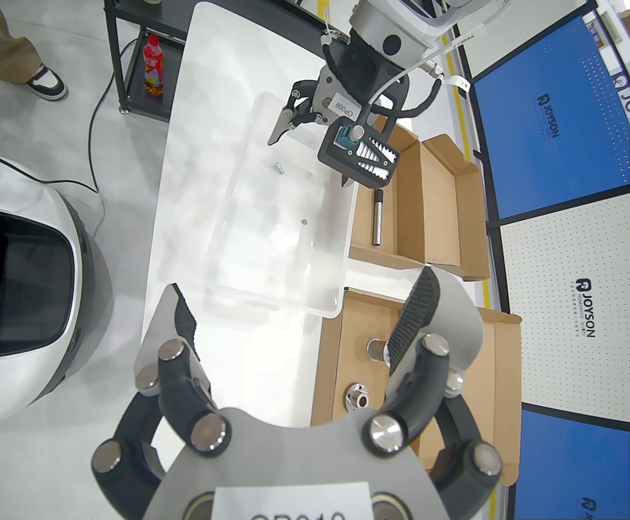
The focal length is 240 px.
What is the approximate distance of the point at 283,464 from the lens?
50 mm

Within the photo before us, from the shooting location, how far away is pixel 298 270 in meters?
0.42

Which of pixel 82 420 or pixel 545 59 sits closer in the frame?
pixel 82 420

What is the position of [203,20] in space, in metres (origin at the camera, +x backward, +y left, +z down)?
(-0.376, 0.184, -0.405)

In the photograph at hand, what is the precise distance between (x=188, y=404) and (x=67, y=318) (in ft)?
1.91

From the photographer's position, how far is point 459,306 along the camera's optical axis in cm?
8.2

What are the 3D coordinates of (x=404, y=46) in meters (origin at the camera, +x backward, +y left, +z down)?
(-0.194, -0.084, -0.182)

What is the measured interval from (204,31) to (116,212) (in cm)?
73.0

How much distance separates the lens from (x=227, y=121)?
38.1 cm

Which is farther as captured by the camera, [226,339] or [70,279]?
[70,279]

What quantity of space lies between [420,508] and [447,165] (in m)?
0.78

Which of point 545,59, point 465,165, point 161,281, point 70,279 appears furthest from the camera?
point 545,59

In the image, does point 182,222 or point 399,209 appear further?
point 399,209

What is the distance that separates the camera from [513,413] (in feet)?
1.44

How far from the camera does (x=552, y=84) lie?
1014 mm

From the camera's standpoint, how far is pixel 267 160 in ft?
1.37

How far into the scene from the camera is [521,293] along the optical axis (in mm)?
1112

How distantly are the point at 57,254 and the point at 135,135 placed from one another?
66.7 cm

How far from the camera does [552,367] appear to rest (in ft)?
2.81

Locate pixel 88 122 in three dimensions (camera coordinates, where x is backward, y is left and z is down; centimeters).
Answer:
(-81.3, 82.3, -49.0)

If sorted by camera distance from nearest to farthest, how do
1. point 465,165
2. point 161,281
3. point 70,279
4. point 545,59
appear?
1. point 161,281
2. point 70,279
3. point 465,165
4. point 545,59

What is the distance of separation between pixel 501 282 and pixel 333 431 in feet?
5.19

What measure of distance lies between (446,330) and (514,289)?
1482mm
